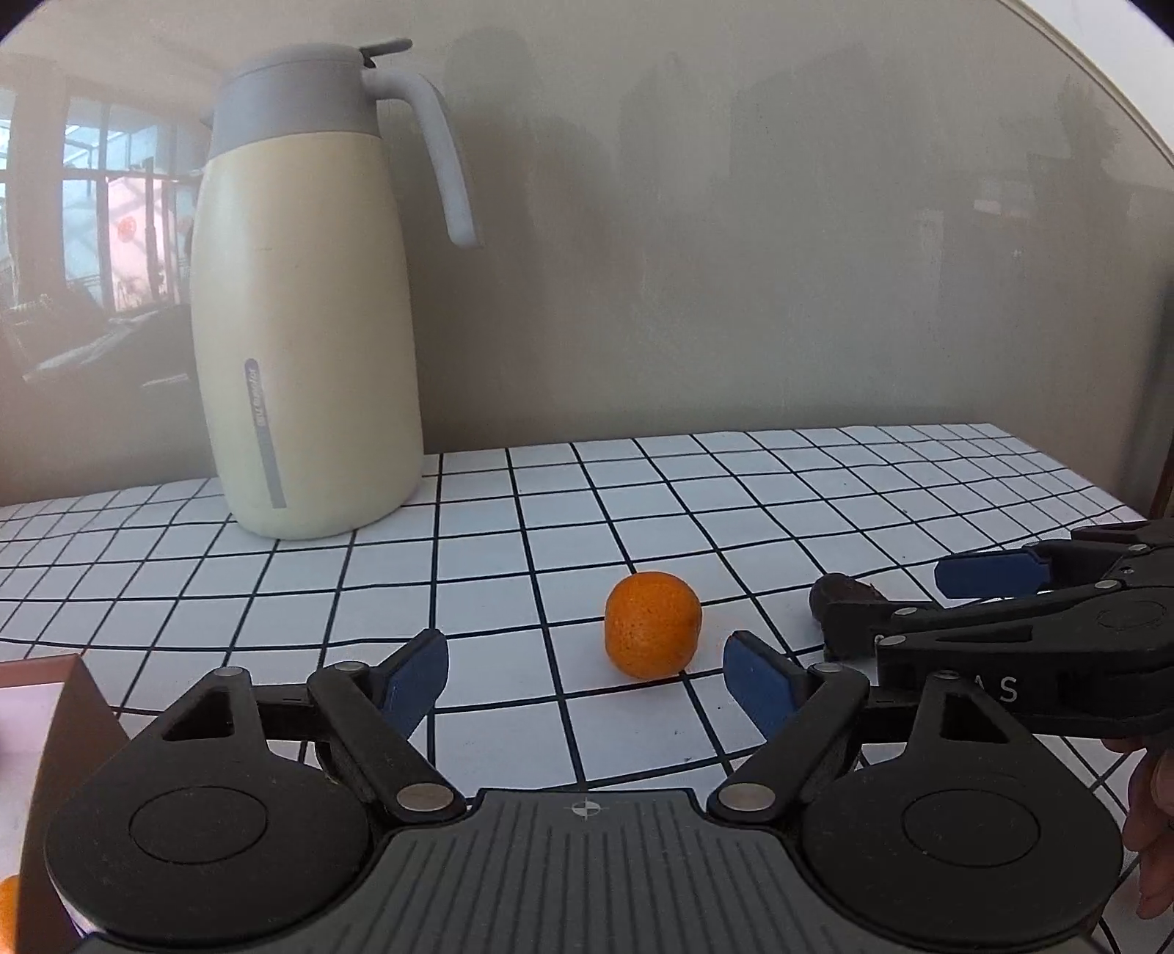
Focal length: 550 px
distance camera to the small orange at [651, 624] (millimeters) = 181
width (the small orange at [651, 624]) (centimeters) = 3.5
